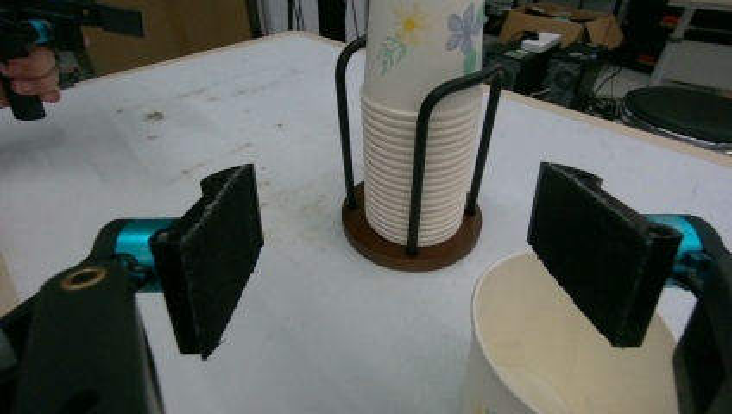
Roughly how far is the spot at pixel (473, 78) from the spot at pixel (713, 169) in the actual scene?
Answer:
31.7cm
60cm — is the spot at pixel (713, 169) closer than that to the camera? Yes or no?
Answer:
Yes
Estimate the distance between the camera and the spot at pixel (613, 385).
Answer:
15.8cm
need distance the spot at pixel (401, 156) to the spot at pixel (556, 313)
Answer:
11.2cm
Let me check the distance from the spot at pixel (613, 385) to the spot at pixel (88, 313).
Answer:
18.9cm
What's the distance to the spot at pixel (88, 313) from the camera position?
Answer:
5.5cm
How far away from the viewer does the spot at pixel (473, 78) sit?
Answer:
18.8cm
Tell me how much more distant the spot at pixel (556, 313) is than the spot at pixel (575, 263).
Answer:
8.5cm
